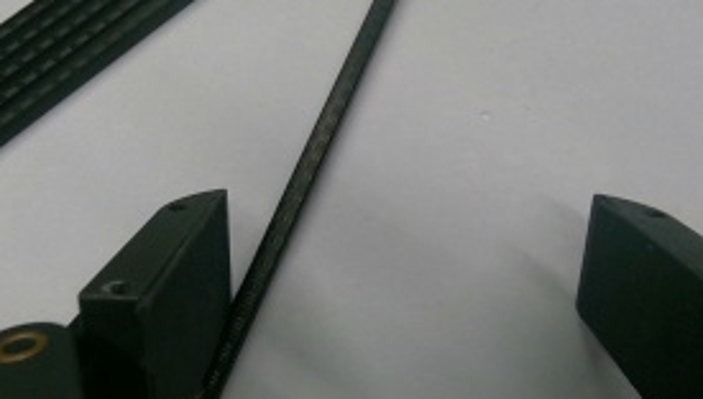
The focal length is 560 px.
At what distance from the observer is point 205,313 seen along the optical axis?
3.14 inches

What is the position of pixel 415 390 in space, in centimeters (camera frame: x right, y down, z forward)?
(1.2, 3.5, 10.2)

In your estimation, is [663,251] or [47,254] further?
[47,254]

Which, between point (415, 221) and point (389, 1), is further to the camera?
point (389, 1)

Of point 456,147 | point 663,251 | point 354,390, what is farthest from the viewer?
point 456,147

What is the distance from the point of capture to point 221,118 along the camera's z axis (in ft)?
0.416

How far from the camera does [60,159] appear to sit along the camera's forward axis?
0.399 feet

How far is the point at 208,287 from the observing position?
0.081 m

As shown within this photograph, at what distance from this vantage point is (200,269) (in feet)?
0.257

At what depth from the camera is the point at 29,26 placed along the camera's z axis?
133 mm

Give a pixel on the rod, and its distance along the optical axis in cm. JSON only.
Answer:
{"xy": [348, 88], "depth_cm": 13.1}

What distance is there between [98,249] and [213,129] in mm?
35

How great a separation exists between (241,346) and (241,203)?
0.097 ft

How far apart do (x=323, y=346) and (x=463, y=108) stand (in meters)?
0.062

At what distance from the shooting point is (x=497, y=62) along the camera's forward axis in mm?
134

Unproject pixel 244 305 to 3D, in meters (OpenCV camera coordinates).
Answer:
(-0.021, 0.021, 0.108)

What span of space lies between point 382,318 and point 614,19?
99 millimetres

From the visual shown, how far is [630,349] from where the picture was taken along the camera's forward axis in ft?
0.257
